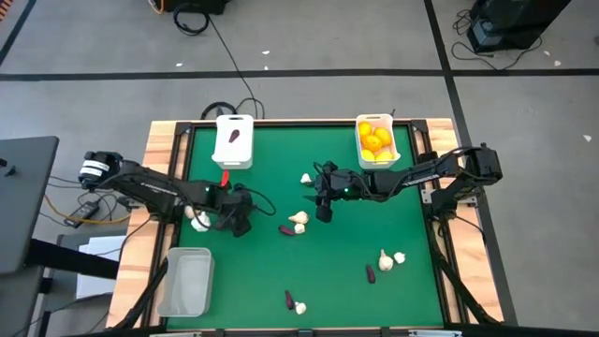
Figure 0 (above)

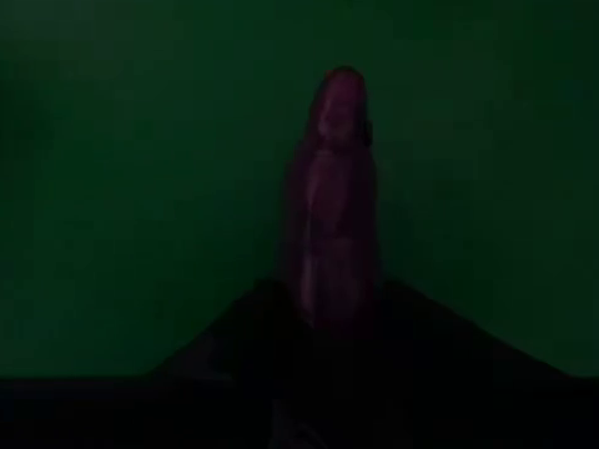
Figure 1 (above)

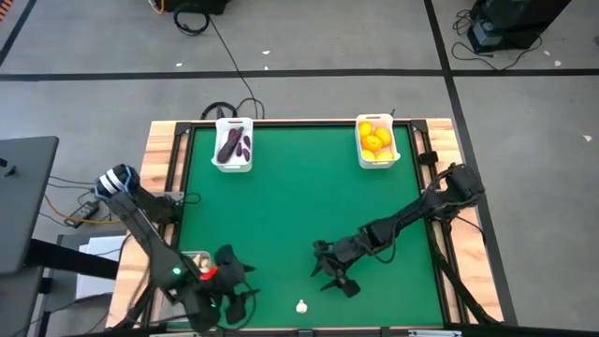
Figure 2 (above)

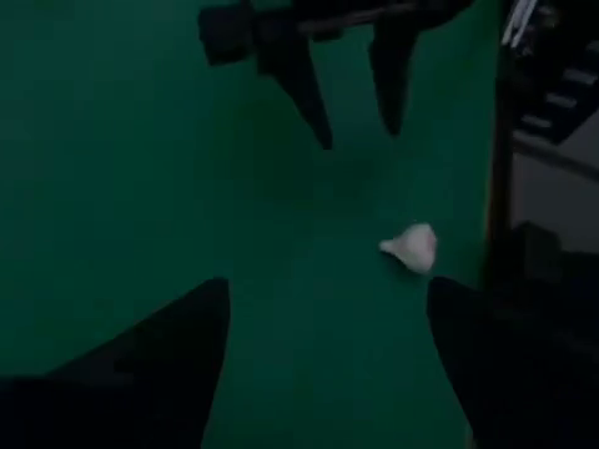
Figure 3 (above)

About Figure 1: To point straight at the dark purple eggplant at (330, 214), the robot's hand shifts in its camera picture up.
